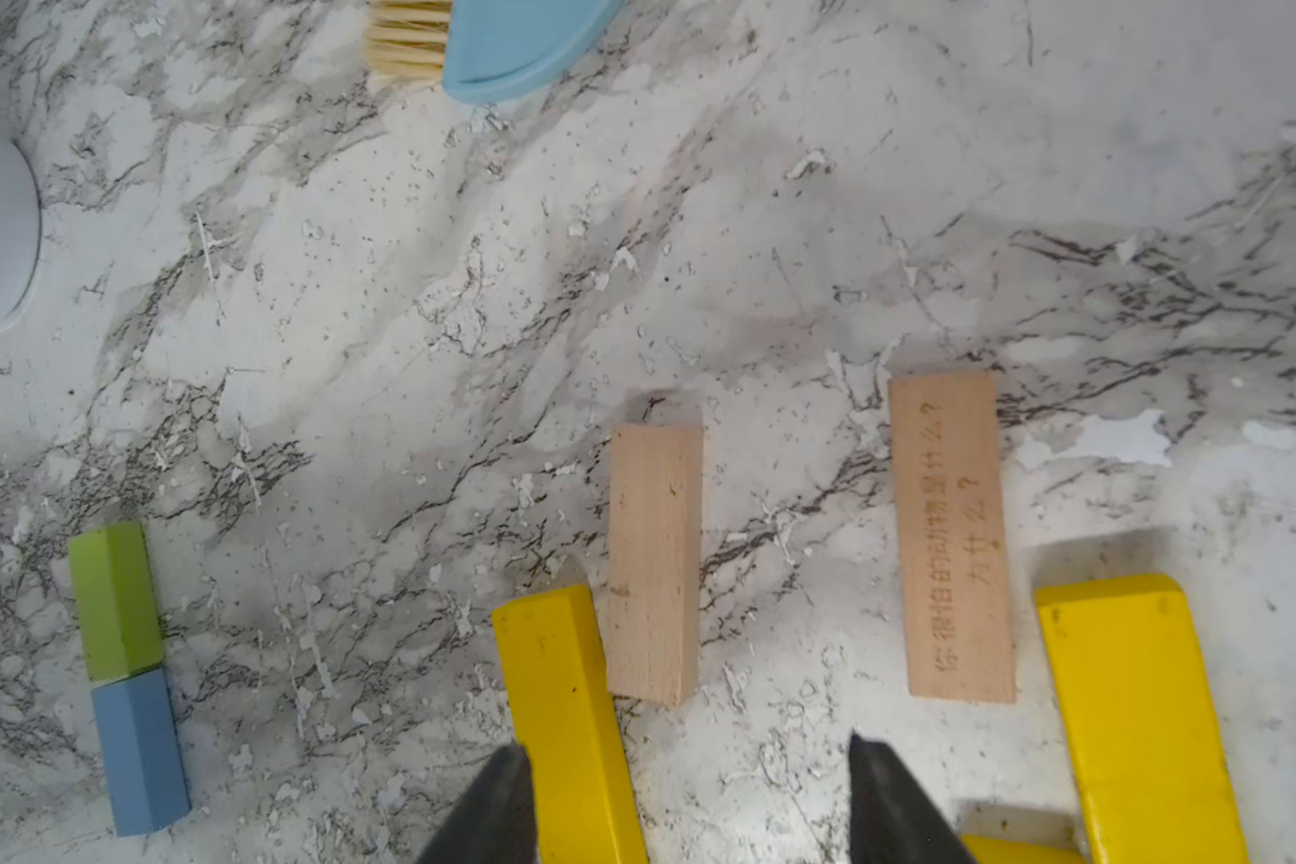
Input: Across, is the lime-green block at (105, 553) bigger than 3.1 inches? True or false?
Output: false
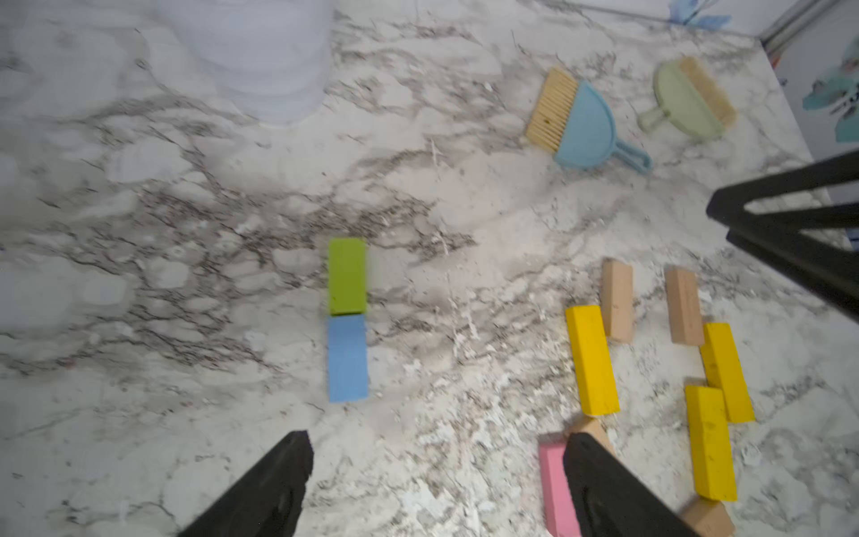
Input: Across, is the light-blue block at (347, 332) bigger than 3 inches? True or false?
Output: false
